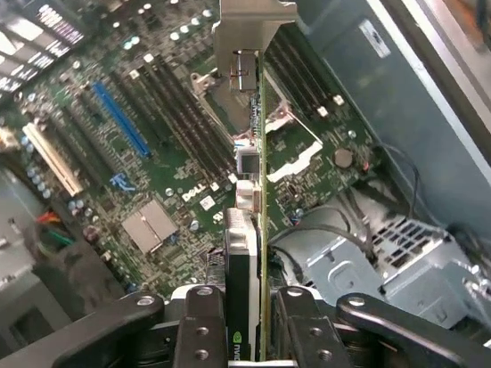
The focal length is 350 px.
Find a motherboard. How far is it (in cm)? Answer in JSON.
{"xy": [131, 132], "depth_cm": 36.1}
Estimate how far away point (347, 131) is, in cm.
37.7
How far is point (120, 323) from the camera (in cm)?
8.7
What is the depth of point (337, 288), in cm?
30.0
